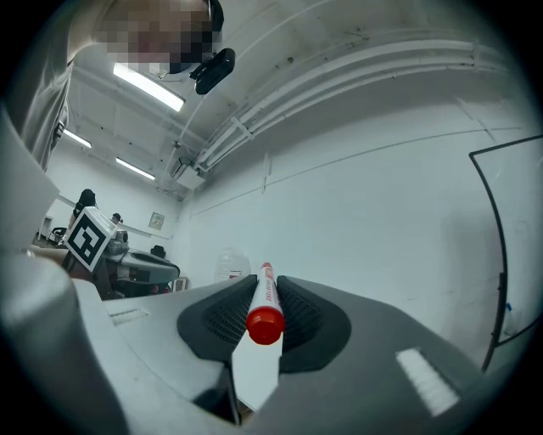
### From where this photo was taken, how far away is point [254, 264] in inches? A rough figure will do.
47 in.

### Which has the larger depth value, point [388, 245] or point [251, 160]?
Point [251, 160].

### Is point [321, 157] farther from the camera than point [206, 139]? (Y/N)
N.

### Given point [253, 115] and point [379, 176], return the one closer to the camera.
Point [379, 176].

